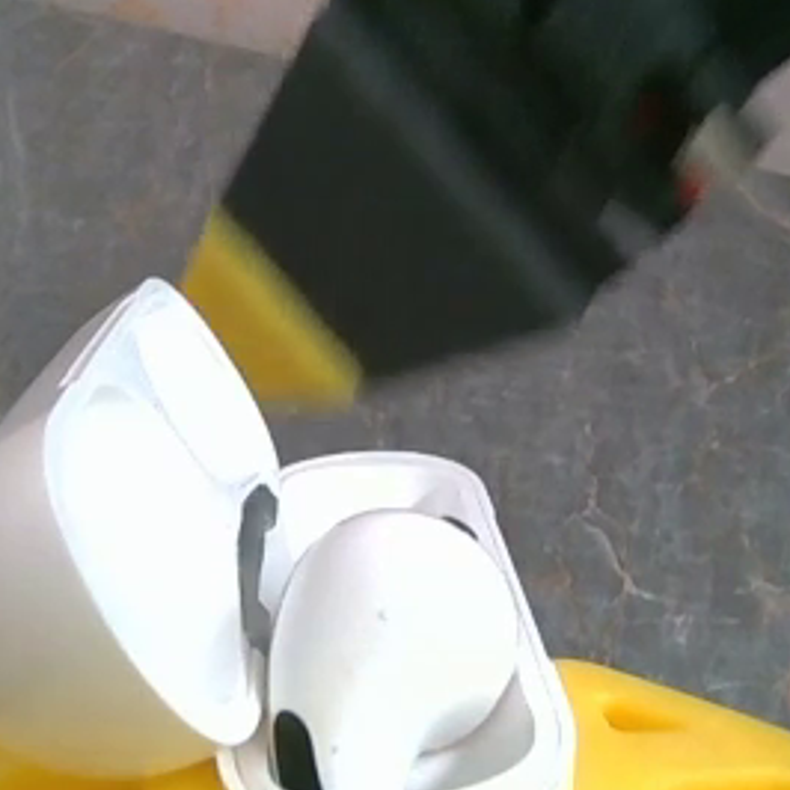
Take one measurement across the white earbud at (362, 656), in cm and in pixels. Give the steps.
Physical span ≈ 1.4 cm
Endpoints: (271, 656), (515, 656)
Span in pixels = 515 - 271 = 244 px
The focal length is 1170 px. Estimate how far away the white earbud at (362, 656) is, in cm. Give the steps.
Depth = focal length × physical span / span in pixels = 1170 × 1.4 / 244 = 6.7 cm
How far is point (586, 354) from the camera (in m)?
0.540
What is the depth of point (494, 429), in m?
0.498
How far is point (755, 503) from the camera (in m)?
0.472
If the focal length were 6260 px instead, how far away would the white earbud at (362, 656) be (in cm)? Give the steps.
Depth = focal length × physical span / span in pixels = 6260 × 1.4 / 244 = 35.9 cm
